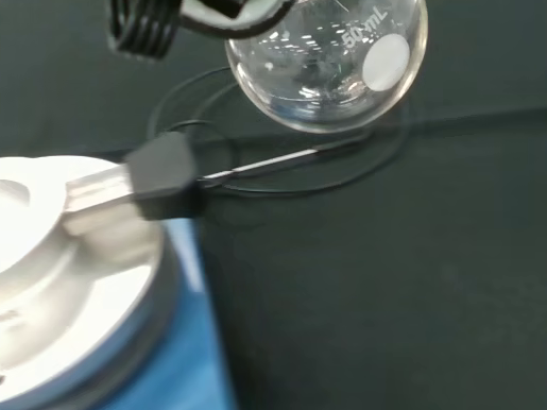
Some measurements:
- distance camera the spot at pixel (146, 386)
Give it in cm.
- 27.5 centimeters
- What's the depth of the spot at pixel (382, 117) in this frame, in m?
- 0.475 meters
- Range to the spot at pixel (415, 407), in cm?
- 31.4 centimeters
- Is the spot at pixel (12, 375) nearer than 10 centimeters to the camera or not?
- nope
